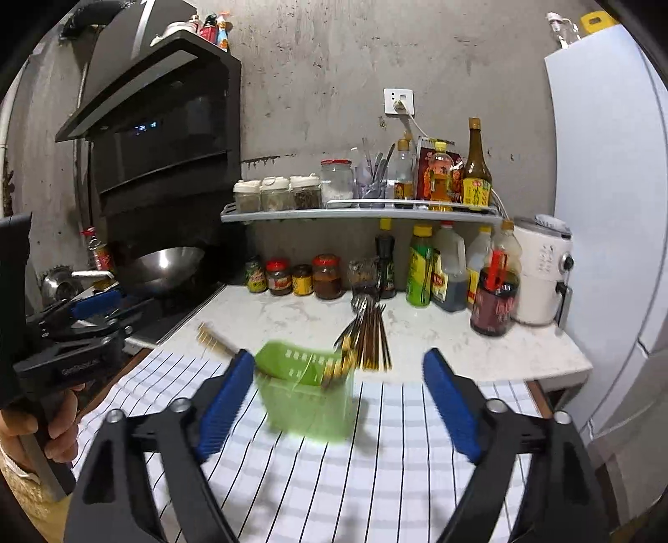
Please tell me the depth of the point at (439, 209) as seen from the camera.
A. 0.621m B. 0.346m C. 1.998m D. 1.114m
A.
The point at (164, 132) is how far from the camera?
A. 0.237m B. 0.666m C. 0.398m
B.
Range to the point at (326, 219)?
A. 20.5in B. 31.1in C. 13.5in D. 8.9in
B.
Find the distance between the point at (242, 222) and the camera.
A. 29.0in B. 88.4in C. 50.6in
A.
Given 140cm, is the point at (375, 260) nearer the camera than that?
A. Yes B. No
A.
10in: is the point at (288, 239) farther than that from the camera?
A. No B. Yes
B.
